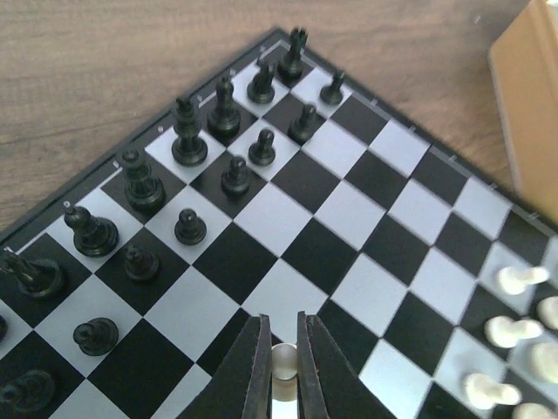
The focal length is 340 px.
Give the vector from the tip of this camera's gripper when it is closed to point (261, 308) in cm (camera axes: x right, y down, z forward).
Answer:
(-1.1, 1.2, 7.0)

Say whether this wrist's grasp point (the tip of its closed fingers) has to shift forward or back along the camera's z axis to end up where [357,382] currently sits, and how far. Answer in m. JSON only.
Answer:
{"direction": "back", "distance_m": 0.035}

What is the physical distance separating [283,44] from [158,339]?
0.21 metres

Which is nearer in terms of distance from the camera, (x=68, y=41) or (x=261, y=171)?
(x=261, y=171)

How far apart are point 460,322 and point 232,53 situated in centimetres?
23.1

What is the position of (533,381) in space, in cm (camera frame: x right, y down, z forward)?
(13.0, 8.7, 17.5)

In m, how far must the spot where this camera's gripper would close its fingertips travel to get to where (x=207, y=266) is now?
0.08

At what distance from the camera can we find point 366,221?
0.20 meters

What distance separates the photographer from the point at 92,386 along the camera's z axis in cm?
14.0

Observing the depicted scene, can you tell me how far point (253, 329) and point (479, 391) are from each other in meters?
0.14

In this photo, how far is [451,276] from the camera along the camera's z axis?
0.19 meters

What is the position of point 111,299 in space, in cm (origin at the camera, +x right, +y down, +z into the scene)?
(-7.8, 4.0, 15.4)

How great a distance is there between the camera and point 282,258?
17.7cm

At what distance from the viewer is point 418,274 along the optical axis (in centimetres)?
18.7

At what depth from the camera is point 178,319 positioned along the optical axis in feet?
0.51

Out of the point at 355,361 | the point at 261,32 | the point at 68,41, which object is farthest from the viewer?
the point at 261,32

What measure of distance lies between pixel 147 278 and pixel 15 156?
0.11 meters

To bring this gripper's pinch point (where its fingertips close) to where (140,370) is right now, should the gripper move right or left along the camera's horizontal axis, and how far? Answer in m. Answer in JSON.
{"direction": "left", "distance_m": 0.061}

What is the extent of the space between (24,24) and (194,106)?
0.17 metres

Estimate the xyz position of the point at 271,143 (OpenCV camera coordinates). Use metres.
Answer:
(-0.006, -0.037, 0.185)

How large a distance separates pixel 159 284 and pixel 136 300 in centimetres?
1.2

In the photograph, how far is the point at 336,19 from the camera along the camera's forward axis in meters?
0.29

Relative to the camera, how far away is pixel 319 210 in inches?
7.56

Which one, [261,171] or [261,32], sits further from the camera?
[261,32]

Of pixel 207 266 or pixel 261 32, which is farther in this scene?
pixel 261 32

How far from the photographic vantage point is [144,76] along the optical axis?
0.23 meters

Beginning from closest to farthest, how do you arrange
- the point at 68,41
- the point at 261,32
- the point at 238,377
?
the point at 238,377 → the point at 68,41 → the point at 261,32
